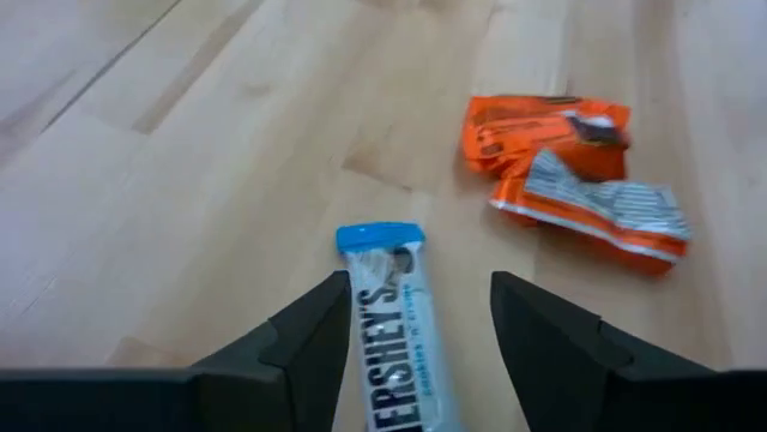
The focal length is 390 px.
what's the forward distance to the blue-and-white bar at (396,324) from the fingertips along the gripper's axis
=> 1.4cm
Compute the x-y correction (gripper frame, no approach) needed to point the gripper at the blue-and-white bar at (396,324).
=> Left 0.7cm and down 2.2cm
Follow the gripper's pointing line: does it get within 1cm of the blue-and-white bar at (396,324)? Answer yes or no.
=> No
